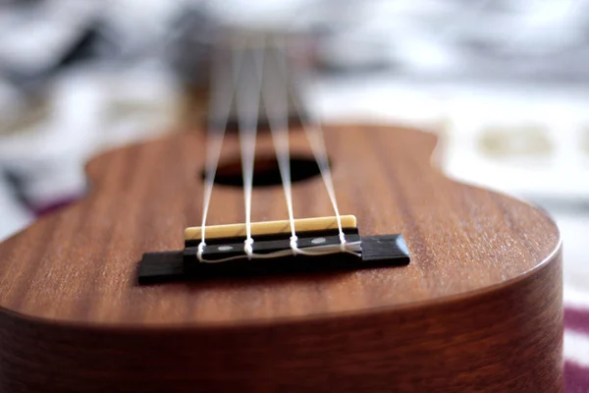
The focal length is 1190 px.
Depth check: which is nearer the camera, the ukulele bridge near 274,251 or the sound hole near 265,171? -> ukulele bridge
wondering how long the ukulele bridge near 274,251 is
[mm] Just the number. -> 79
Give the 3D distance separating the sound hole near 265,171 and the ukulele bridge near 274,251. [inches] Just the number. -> 4.9
